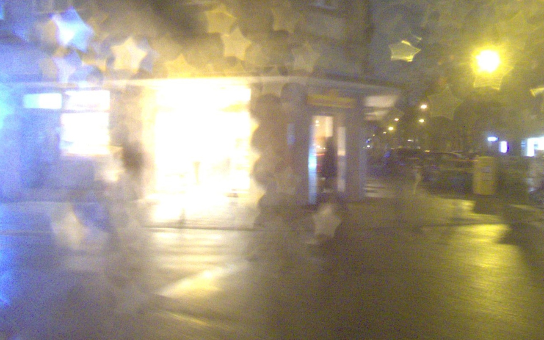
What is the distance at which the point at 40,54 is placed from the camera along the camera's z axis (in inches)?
463

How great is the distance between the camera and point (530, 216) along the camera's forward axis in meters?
10.5

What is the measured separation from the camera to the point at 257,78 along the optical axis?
954 centimetres

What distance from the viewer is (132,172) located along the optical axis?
441 inches

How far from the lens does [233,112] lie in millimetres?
11221

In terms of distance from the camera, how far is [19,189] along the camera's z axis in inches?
470

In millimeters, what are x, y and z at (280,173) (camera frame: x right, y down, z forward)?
(204, 84, 10436)

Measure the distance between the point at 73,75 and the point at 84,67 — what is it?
0.38m

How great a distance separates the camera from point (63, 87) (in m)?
11.1

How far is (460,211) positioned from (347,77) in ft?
14.5

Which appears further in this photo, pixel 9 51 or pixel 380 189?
pixel 380 189

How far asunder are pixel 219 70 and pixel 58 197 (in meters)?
6.01

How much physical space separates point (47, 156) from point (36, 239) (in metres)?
2.31

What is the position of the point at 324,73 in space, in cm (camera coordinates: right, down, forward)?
(118, -211, 936)

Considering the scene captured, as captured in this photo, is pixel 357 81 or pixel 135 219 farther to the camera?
pixel 135 219

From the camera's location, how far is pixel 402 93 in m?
11.7

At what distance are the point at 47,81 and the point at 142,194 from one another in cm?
364

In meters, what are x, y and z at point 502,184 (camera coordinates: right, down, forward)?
(7.80, 0.46, 14.42)

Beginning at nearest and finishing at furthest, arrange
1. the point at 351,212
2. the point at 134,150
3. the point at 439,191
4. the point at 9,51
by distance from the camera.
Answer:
the point at 351,212 < the point at 134,150 < the point at 9,51 < the point at 439,191

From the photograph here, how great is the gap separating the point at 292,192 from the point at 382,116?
33.8ft

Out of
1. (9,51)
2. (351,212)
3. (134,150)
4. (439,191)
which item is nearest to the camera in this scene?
(351,212)

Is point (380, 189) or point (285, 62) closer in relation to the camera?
point (285, 62)

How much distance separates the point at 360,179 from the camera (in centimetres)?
1166
